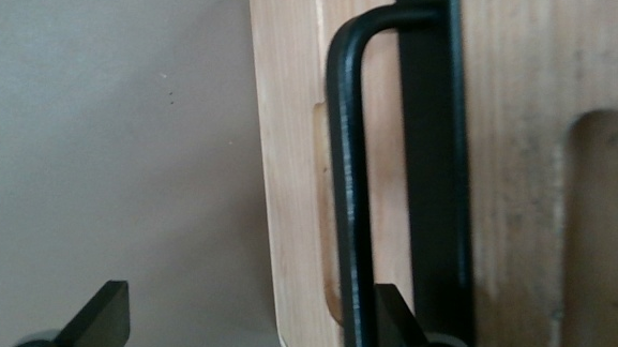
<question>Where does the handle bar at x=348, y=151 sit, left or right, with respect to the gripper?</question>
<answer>Right.</answer>
